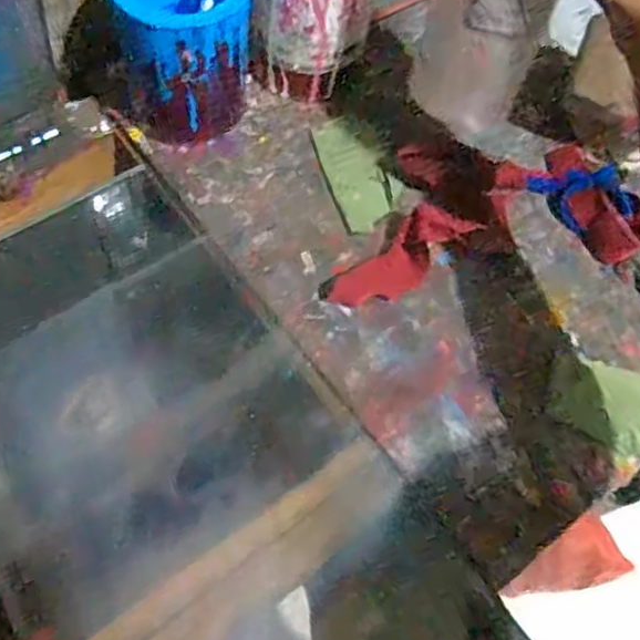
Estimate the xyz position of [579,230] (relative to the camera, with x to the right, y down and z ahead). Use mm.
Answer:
(220, -77, 621)

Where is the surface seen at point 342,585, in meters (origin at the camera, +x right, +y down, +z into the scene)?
(0.014, 0.176, 0.482)

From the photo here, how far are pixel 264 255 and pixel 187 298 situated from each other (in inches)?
2.85

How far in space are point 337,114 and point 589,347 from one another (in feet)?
0.98

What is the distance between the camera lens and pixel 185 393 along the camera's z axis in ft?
1.72

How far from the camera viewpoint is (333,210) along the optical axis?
60.3 centimetres

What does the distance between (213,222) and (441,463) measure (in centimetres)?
26.4

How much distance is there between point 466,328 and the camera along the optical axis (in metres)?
0.57

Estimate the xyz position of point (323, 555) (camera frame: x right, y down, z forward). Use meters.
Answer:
(0.001, 0.159, 0.488)

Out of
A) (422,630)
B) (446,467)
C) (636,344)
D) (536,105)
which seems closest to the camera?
(422,630)

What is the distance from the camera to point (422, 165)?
2.025ft

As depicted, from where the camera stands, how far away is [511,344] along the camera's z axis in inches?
22.50

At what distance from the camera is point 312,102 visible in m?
0.66

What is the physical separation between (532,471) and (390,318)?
150mm

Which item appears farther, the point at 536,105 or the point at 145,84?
the point at 536,105

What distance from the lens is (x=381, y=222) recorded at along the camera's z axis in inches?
23.62

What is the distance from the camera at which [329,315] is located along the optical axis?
56.2 cm

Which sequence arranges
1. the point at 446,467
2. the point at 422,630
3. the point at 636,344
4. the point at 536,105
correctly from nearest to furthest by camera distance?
the point at 422,630, the point at 446,467, the point at 636,344, the point at 536,105

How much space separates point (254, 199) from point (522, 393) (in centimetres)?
26.6

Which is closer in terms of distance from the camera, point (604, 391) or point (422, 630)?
point (422, 630)

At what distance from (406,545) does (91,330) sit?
0.920 ft

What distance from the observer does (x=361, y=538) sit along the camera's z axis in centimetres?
49.3

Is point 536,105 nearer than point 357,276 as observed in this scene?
No
